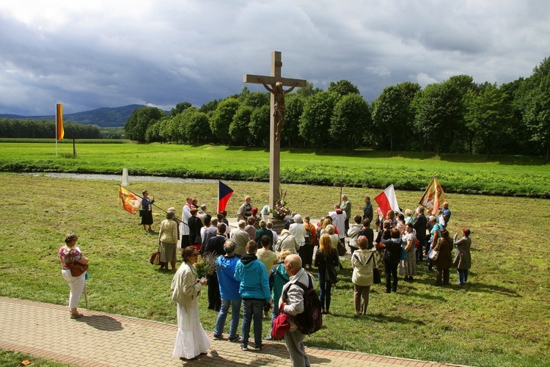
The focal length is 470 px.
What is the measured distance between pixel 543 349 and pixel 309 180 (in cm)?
3270

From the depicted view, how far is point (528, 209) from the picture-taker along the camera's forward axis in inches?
1094

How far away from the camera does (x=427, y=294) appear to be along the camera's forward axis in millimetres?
12055

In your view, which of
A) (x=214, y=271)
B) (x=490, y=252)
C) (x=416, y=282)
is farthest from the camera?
(x=490, y=252)

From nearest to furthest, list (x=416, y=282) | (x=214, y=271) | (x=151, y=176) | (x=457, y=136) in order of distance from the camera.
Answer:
(x=214, y=271) < (x=416, y=282) < (x=151, y=176) < (x=457, y=136)

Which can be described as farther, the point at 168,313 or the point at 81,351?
the point at 168,313

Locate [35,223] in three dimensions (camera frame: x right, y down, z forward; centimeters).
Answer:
(-1034, 173, 2044)

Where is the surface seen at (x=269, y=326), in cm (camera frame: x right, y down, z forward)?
(-11, 283, 941)

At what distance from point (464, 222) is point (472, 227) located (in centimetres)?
113

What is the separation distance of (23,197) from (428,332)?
85.9 feet

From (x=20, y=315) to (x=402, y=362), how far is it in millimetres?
7467

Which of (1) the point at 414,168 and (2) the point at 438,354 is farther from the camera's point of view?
(1) the point at 414,168

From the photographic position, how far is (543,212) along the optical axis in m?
26.8

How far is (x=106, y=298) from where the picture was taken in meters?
11.0

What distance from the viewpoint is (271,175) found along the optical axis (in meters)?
17.2

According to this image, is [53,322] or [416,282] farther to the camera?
[416,282]

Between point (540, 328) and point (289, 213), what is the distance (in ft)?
29.1

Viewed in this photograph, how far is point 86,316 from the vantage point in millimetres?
9719

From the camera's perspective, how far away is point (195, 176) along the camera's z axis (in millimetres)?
45938

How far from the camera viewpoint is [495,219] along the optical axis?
2398 centimetres

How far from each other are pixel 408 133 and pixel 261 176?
43.8 m

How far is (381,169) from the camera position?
46.0 metres

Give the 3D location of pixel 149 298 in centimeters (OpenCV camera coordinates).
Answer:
(-295, 269, 1110)
